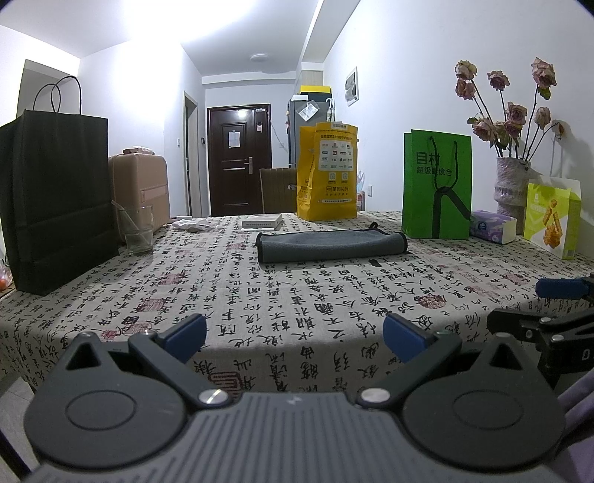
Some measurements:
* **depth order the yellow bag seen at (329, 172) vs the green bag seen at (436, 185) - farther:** the yellow bag
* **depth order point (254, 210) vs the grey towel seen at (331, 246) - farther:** point (254, 210)
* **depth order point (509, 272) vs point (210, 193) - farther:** point (210, 193)
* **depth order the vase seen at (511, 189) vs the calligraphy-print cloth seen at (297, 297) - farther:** the vase
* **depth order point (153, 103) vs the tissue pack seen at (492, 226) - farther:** point (153, 103)
